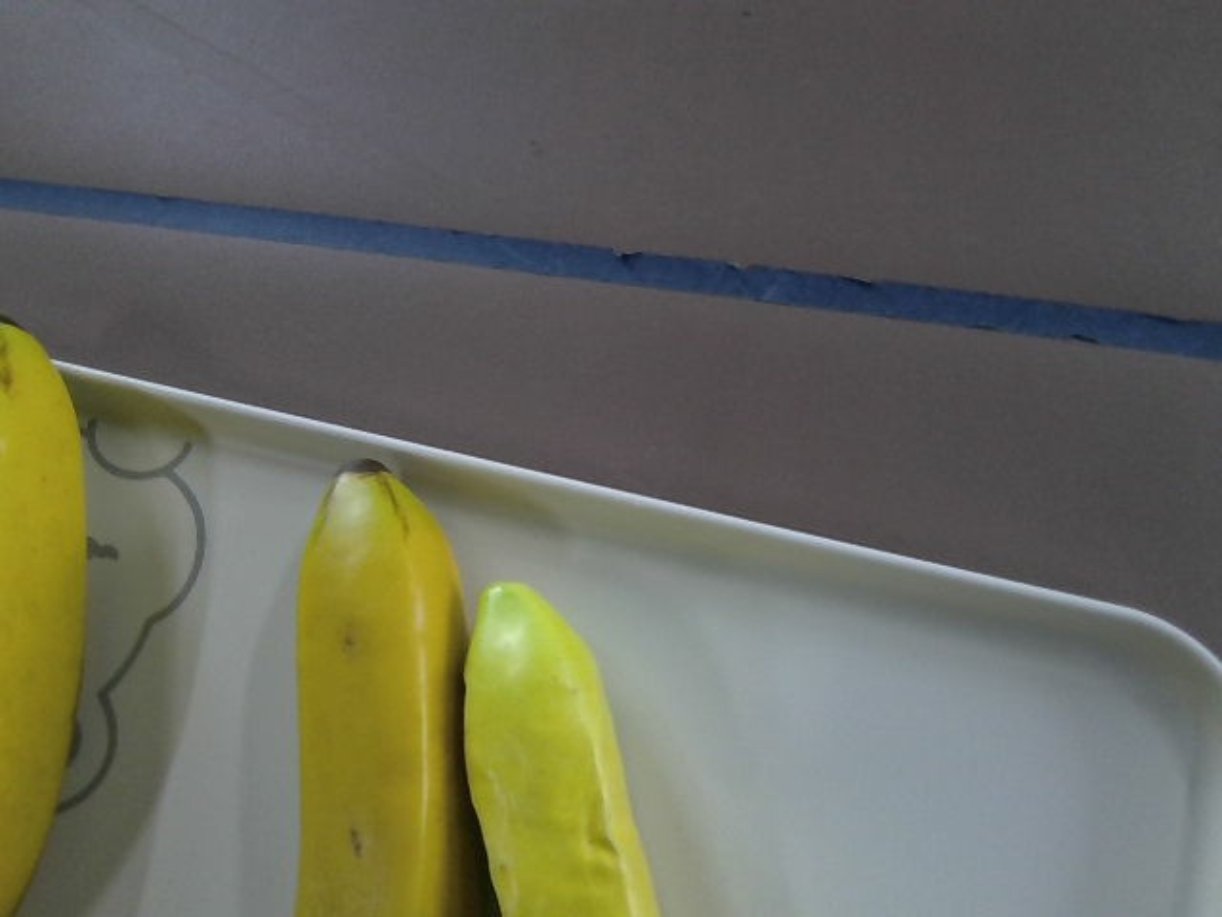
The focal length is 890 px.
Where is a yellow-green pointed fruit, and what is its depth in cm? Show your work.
Pixel: (545, 768)
Opposite edges: (469, 775), (615, 740)
Size in pixels = sqrt((615 - 469)**2 + (775 - 740)**2) = 150 px
Real size ~ 3.1 cm
Depth = focal length * real size / size in pixels = 890 * 3.1 / 150 = 18.4 cm
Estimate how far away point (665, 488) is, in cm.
22.1
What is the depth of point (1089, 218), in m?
0.227
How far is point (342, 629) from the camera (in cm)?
18.3
